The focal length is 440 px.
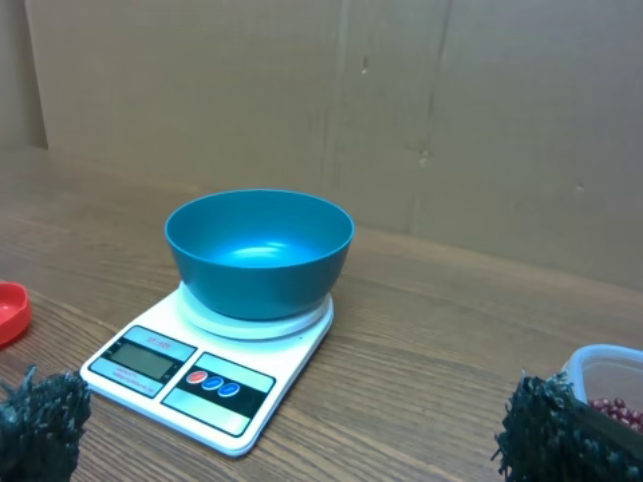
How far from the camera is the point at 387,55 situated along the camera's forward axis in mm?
574

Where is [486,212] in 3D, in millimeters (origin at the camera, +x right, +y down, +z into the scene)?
(221, -39, 593)

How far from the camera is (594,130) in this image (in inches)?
20.12

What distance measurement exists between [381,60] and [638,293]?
0.43 m

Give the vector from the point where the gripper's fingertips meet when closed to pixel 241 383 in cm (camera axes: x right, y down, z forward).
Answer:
(-5.5, 7.2, 22.7)

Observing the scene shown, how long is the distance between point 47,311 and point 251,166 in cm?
39.5

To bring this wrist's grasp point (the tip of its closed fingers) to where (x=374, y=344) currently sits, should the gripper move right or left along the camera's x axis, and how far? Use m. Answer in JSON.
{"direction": "right", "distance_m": 0.053}

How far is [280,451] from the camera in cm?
29.6

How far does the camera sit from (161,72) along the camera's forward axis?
2.402 ft

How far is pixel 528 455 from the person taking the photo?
0.09 m

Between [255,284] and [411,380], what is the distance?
15.8 cm

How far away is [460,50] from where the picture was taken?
53.7 centimetres

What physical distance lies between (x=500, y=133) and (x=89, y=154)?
78.2 cm

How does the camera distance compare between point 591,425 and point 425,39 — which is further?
point 425,39

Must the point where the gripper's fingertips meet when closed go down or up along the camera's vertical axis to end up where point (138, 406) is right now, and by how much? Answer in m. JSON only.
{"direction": "down", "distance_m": 0.084}

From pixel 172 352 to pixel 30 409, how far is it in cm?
28.7

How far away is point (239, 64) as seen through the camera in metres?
0.67

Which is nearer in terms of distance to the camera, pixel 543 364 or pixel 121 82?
pixel 543 364

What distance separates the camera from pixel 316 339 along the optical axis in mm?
375

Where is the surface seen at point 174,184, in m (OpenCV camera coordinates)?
(-0.269, -0.104, 0.784)

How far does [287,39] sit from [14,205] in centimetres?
48.5

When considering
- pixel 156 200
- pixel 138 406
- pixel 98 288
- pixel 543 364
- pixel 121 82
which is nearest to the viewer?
pixel 138 406

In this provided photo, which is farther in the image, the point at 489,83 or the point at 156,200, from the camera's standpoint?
the point at 156,200

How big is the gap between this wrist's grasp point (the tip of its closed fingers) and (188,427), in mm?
232

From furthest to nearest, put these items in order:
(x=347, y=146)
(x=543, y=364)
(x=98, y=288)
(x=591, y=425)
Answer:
1. (x=347, y=146)
2. (x=98, y=288)
3. (x=543, y=364)
4. (x=591, y=425)

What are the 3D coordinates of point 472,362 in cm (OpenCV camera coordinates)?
(13.6, 11.0, 39.8)

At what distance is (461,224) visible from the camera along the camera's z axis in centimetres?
61.3
